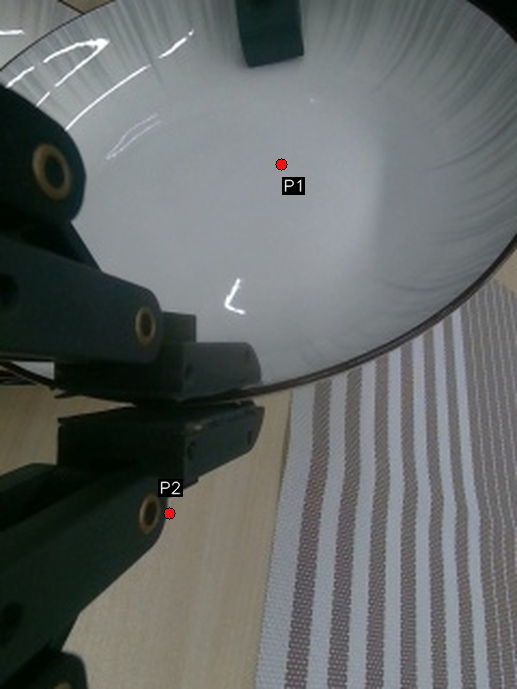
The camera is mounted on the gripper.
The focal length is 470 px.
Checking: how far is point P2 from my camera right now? 19.6 centimeters.
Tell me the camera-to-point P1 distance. 17.4 centimeters.
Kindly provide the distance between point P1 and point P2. 14.7 centimeters.
